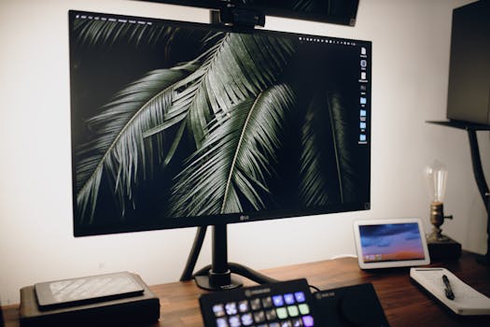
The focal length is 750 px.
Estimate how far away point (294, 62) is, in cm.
160.4
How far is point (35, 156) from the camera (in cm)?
162.1
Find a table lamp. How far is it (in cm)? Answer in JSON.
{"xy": [438, 213], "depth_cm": 191.1}
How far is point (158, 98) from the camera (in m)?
1.471
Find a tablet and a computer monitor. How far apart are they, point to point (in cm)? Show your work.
Tablet: at (390, 243), depth ≈ 177.6 cm
Computer monitor: at (212, 123), depth ≈ 152.7 cm
Gap in the image plane ≈ 48.9 cm
Depth gap = 177.6 − 152.7 = 24.9 cm
Straight-line distance = √(gap in the image plane² + depth gap²) = √(48.9² + 24.9²) = 54.9 cm
